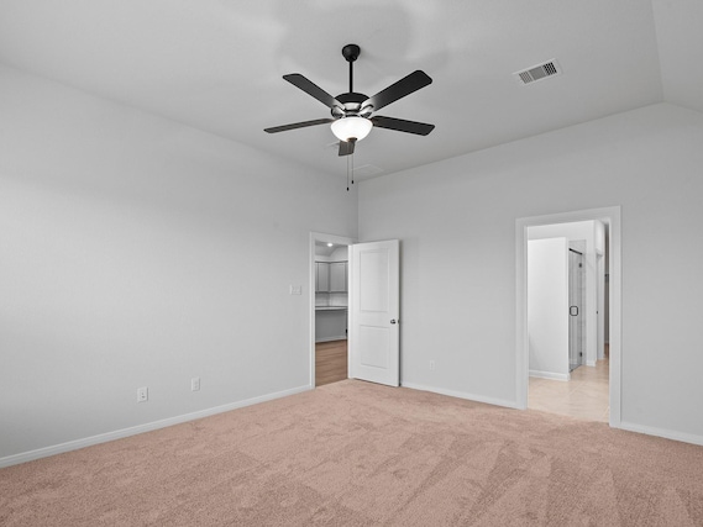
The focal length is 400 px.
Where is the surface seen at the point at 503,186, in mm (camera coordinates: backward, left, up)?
(-4699, -1775, 898)

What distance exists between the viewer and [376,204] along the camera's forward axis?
5981mm

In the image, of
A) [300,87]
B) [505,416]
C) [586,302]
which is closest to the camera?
[300,87]

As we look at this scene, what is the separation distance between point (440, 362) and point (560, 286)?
237 centimetres

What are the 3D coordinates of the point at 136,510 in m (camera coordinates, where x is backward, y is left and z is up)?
(-2.36, 1.30, -1.49)

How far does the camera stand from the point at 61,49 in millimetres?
2783

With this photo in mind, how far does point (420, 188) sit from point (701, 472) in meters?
3.91

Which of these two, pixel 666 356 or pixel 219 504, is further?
pixel 666 356

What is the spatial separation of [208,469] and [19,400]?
5.11 feet

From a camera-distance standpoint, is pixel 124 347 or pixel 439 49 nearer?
pixel 439 49

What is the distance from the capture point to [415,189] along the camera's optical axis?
5503 millimetres

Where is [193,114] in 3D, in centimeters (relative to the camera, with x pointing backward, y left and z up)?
(-384, 155, 146)

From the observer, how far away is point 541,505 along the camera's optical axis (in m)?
2.48

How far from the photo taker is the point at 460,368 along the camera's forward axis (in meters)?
4.97

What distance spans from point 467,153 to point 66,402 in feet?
16.0

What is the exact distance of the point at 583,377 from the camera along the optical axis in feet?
20.2

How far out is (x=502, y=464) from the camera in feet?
9.94

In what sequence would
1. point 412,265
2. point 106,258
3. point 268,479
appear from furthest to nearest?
point 412,265 > point 106,258 > point 268,479

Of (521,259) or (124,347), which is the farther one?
(521,259)

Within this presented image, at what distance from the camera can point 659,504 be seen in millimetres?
2530

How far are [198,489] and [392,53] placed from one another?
3.27m

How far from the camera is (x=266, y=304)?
15.8 feet

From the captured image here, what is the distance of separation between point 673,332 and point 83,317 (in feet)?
16.8
